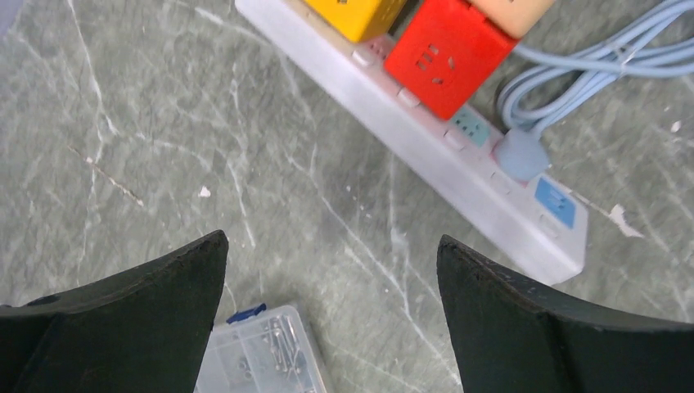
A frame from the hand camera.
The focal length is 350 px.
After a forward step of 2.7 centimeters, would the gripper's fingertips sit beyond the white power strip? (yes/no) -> No
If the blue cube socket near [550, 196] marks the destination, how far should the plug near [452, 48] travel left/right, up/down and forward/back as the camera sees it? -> 8.2 centimeters to the right, then 9.0 centimeters down, then 3.9 centimeters forward
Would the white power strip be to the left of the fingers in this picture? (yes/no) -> No
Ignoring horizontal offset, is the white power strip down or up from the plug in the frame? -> Down
